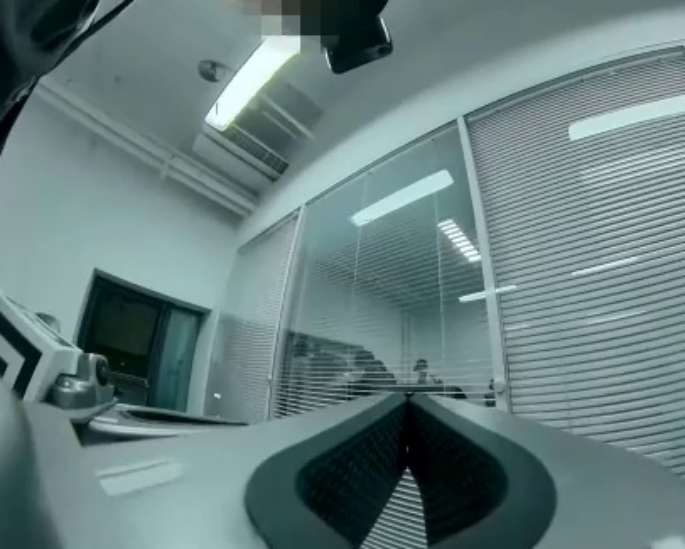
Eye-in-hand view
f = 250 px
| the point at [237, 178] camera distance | 2.425 m |
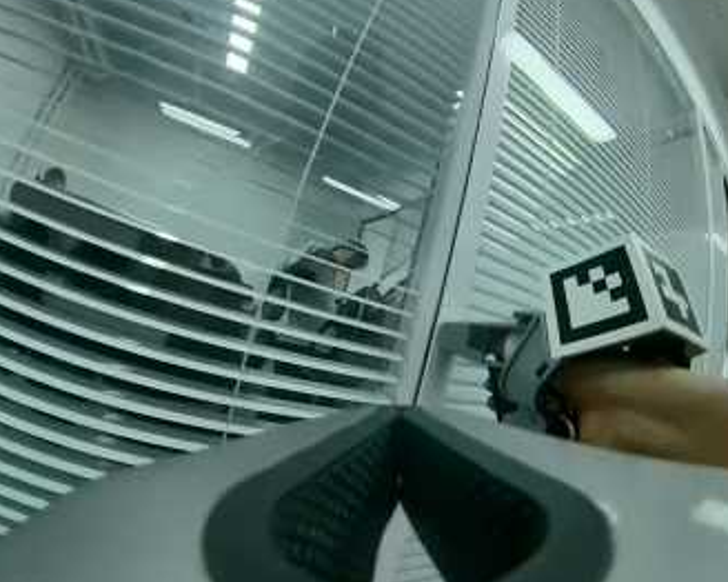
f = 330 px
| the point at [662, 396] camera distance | 0.124 m |
